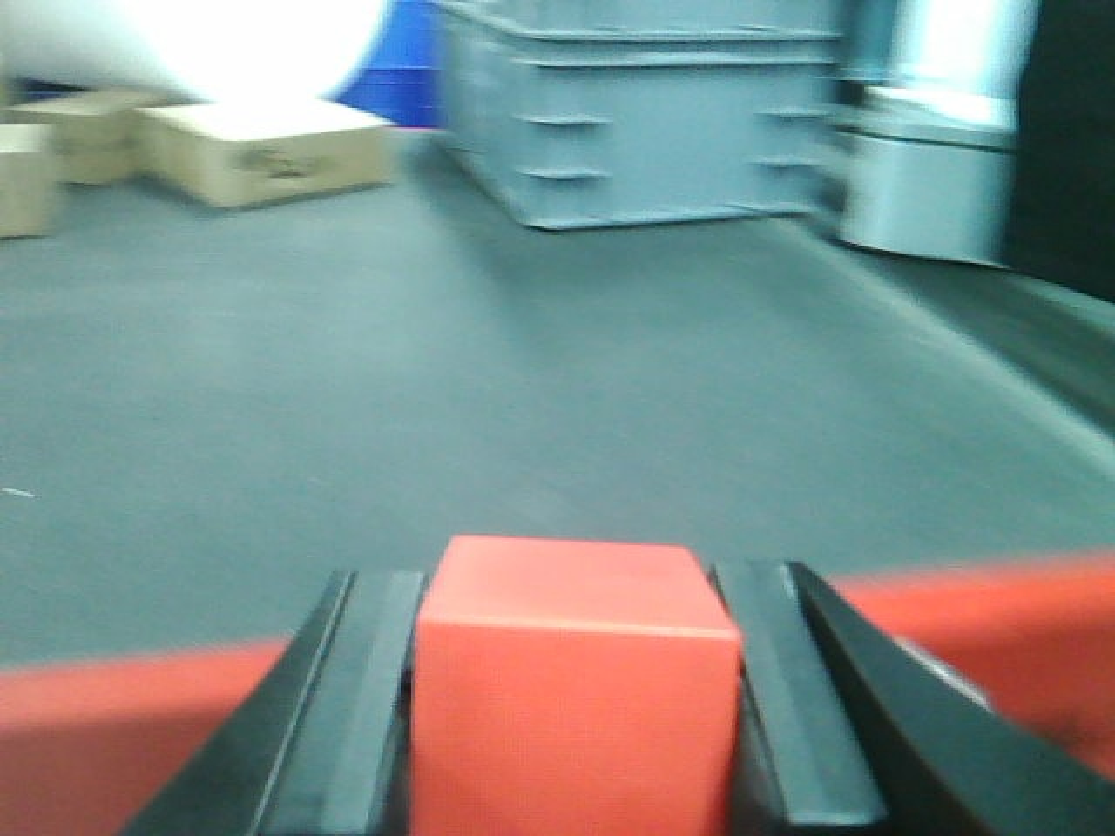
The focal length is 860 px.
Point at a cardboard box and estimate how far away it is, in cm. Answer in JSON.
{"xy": [234, 155], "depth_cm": 106.4}
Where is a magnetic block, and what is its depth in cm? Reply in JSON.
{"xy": [579, 662], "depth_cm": 8.4}
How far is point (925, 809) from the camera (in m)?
0.073
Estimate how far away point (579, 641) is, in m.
0.084
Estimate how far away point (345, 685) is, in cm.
10.6
